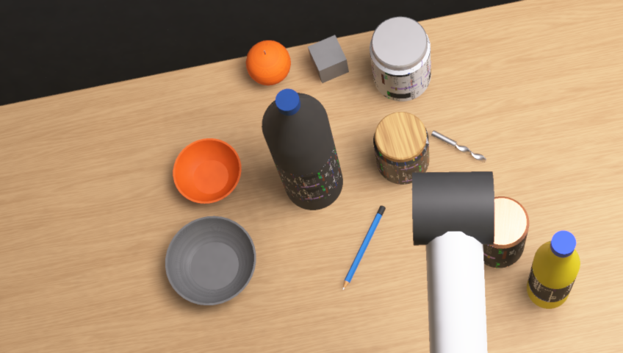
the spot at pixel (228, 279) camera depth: 168 centimetres
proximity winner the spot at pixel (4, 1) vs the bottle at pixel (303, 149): the bottle at pixel (303, 149)
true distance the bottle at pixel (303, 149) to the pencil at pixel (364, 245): 25 centimetres
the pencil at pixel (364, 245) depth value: 167 centimetres
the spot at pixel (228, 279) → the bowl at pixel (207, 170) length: 17 centimetres
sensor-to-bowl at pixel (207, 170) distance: 174 centimetres
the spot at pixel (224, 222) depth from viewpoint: 169 centimetres
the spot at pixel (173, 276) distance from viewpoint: 167 centimetres
